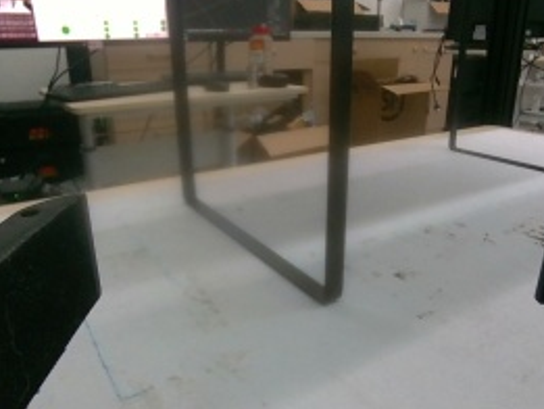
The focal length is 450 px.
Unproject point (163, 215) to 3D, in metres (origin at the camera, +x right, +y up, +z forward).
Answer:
(-0.087, -0.009, 0.366)

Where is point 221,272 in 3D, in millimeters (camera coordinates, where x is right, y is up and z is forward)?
(-31, -42, 280)

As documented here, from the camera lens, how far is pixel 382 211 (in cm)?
37.4

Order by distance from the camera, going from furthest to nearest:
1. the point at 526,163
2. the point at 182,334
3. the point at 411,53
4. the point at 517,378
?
the point at 411,53 > the point at 526,163 > the point at 182,334 > the point at 517,378

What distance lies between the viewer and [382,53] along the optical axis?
2.88 metres

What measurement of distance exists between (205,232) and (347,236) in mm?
104

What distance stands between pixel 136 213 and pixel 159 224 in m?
0.03

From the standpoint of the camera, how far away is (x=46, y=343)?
0.07 metres

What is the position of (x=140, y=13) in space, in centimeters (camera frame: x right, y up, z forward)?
(-45.8, 66.5, 156.0)

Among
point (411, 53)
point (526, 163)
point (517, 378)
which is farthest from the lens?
point (411, 53)

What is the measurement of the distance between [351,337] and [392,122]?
279.5 cm

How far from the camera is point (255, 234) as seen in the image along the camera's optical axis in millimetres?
333

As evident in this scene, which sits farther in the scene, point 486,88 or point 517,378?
point 486,88

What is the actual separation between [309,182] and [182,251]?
0.588 feet

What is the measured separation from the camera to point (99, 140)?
5.523 ft

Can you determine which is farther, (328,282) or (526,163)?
(526,163)

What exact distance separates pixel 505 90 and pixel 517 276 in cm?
134.8

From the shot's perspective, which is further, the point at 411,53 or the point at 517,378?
the point at 411,53

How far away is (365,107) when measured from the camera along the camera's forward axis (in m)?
2.86

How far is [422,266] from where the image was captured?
11.25 inches

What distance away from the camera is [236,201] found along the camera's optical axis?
40.1 cm

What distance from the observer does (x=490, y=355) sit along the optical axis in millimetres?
206

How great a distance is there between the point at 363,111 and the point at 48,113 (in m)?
1.83
